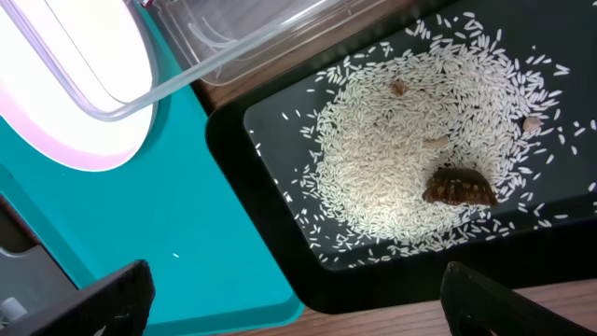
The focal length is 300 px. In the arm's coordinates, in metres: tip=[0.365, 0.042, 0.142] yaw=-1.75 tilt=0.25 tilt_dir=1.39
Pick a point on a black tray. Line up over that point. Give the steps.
Black tray: at (534, 258)
Where the gripper would land: (345, 135)
Gap right in the image ≈ 0.138 m
Gap up in the image ≈ -0.073 m
Image right, in the arm's axes = (cos(yaw), sin(yaw)) = (cos(-1.75), sin(-1.75)) = (-0.178, -0.984)
Image up, in the arm's axes = (-sin(yaw), cos(yaw)) = (0.984, -0.178)
Move = gap right × image right + gap up × image up = 0.138 × (-0.178, -0.984) + (-0.073) × (0.984, -0.178) = (-0.096, -0.123) m
Target = tip + move = (0.365, 0.042) + (-0.096, -0.123) = (0.269, -0.081) m
Length of the move = √((-0.096)² + (-0.123)²) = 0.156 m
Lined up to begin with (within 0.02 m)? 0.156 ≥ 0.02, so no
